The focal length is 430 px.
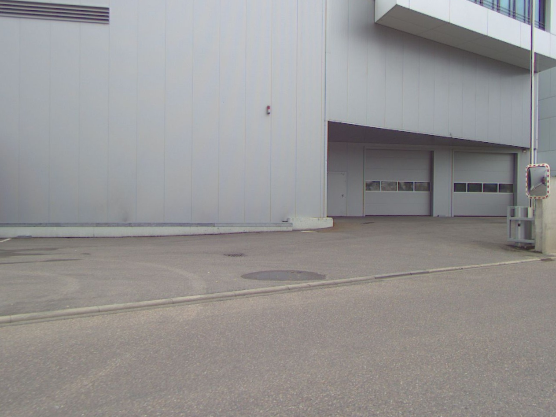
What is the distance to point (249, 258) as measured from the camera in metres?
9.51

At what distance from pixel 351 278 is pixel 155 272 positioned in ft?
11.4

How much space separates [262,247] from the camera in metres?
11.4

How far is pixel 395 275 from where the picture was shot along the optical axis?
8333 millimetres

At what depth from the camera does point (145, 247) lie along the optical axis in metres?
11.3

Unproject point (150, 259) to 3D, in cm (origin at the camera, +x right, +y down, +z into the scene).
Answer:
(-276, 105, 918)

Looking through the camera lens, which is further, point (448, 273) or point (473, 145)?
point (473, 145)

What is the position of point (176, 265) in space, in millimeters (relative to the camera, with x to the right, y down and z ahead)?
(-1978, 1059, 8302)

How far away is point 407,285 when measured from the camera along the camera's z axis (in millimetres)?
7439

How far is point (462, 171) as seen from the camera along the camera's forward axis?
25.7m

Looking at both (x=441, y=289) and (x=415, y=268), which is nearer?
(x=441, y=289)

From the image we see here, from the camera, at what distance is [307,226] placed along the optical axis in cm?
1671

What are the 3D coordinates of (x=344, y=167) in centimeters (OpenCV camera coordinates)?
(353, -208, 2356)

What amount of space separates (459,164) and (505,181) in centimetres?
412

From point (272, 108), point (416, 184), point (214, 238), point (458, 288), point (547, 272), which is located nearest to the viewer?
point (458, 288)

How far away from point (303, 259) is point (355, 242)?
2.99 m

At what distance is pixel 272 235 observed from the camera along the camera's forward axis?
13.9 metres

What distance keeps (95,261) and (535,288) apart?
8055 millimetres

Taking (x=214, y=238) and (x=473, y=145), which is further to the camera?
(x=473, y=145)

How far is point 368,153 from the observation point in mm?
24197

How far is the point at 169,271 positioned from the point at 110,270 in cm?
106

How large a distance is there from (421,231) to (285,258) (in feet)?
22.6

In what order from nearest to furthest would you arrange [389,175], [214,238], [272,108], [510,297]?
[510,297] < [214,238] < [272,108] < [389,175]
